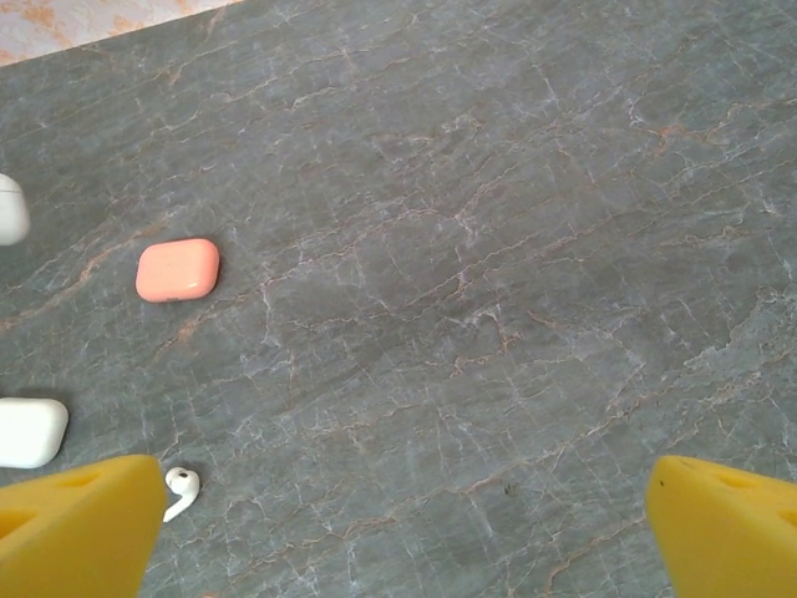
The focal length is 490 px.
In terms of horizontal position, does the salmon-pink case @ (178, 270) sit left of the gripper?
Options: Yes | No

Yes

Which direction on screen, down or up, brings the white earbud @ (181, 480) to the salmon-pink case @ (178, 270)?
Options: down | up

up

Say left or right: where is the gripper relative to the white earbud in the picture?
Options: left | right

right

